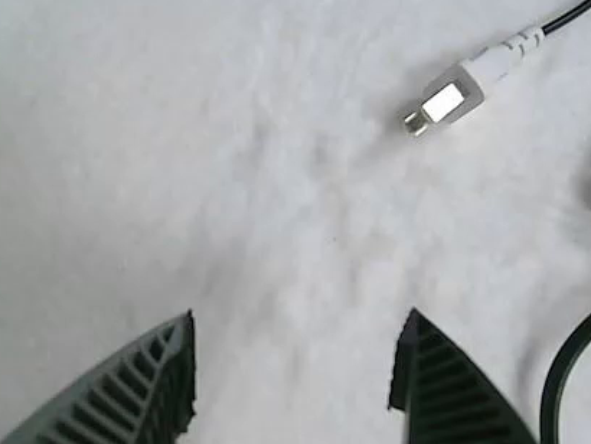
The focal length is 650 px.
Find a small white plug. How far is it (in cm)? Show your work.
Location: (460, 90)
Edge pixels: (407, 127), (541, 31)
Size in the image = sqrt((541 - 407)^2 + (127 - 31)^2) = 165 px
Physical size: about 4.5 cm
Depth = focal length * physical size / size in the image = 650 * 4.5 / 165 = 17.7 cm
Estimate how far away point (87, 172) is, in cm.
18.8
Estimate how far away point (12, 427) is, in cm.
16.9
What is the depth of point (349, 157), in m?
0.181
